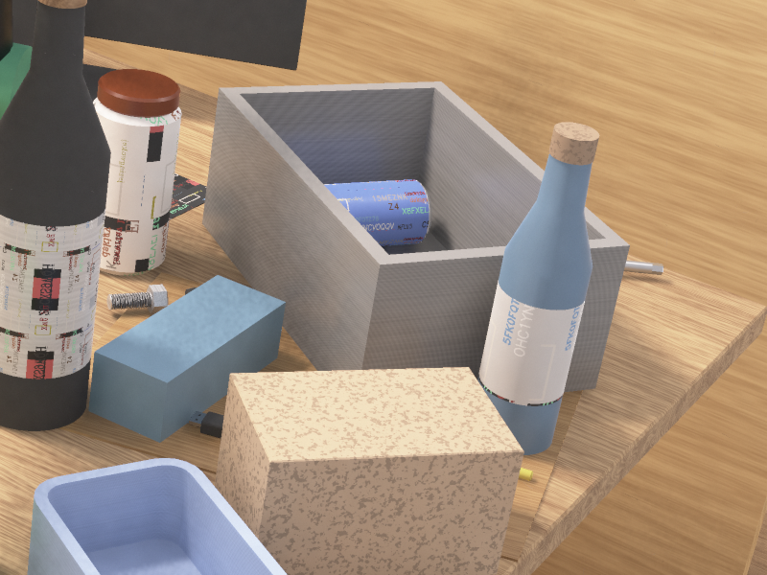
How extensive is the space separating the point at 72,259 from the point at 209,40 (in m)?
0.537

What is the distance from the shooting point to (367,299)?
1.271 meters

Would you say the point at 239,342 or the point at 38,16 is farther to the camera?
the point at 239,342

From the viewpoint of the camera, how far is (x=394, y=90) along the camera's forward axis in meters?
1.539

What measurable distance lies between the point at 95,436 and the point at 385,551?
0.741 ft

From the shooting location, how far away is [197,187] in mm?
1598

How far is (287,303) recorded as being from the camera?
139.3 centimetres

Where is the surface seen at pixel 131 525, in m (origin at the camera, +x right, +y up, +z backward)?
(-0.151, -0.143, -1.126)

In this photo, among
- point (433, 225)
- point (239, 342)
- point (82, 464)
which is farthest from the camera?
point (433, 225)

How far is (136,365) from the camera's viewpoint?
1229 mm

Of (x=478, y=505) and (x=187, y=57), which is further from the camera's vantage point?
(x=187, y=57)

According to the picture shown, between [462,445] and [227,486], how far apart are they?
5.97 inches

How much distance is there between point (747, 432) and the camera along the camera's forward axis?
1813 mm

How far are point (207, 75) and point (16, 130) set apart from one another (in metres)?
0.863

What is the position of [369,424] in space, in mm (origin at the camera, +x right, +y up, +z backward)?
(-8, -82, -1122)

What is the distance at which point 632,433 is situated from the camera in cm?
134.8

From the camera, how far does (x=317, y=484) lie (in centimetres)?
108.7
